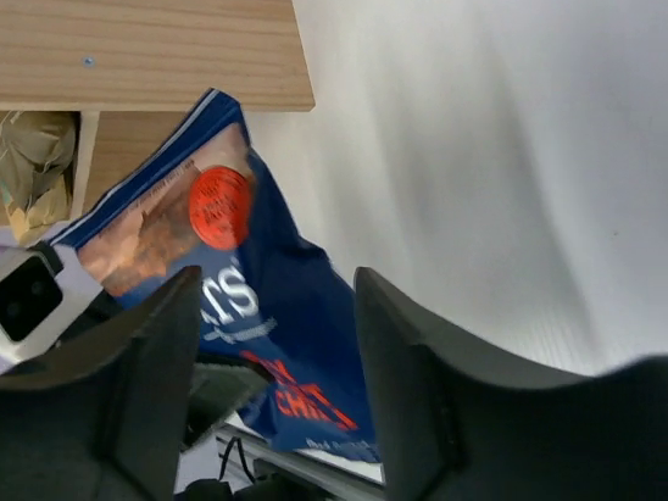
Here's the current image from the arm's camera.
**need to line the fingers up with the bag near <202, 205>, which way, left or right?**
Should be left.

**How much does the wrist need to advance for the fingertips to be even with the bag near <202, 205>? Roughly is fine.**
Approximately 0.04 m.

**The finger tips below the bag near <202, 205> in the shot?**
Yes.

